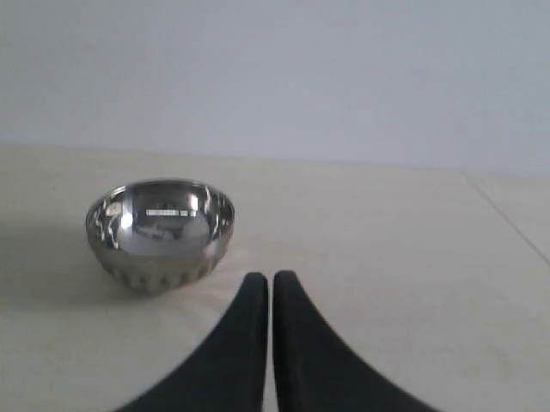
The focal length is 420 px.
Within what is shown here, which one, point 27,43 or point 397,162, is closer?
point 27,43

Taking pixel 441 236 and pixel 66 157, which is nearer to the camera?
pixel 441 236

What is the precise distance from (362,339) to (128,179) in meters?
0.39

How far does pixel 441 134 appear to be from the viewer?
0.68m

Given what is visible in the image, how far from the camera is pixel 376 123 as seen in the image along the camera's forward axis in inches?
26.27

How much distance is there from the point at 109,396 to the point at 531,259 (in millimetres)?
468

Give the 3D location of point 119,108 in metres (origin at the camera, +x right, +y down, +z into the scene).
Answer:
(-0.233, -0.121, 0.640)

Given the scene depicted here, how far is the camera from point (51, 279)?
40.8 centimetres

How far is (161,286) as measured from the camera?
0.37m

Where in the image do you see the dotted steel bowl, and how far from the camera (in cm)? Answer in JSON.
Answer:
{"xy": [161, 233], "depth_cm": 45.7}

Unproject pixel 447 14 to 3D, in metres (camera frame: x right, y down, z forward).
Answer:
(0.239, -0.241, 0.589)

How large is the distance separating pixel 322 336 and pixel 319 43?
1.873 ft

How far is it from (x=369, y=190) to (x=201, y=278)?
322 mm

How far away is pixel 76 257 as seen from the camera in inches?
17.34

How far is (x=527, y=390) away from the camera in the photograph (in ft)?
1.11

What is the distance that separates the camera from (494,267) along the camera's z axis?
48.4cm

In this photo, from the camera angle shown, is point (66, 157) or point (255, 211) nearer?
point (255, 211)

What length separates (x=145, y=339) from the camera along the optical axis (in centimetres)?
35.5
